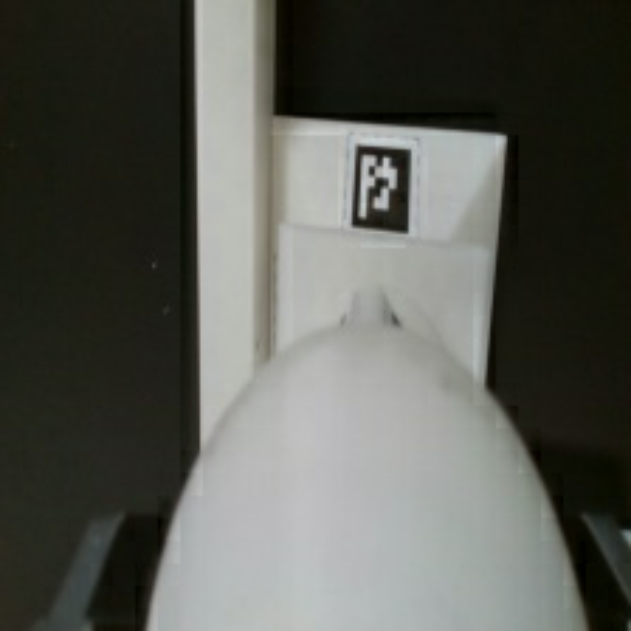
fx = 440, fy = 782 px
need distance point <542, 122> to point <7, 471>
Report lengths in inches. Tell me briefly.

Straight-line distance, point <542, 122> to point <7, 471>: 10.1 inches.

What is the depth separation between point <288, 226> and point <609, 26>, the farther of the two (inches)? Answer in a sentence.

Point <609, 26> is more remote from the camera than point <288, 226> by 1.5 inches.

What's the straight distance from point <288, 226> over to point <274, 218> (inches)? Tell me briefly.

As the crow flies, point <288, 226> to point <274, 218> is 2.0 inches.

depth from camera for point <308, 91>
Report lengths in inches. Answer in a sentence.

From where the picture was taken, point <308, 91> is about 6.8 inches away.

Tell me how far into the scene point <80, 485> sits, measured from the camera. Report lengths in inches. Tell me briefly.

Looking through the camera, point <80, 485> is about 8.4 inches away.

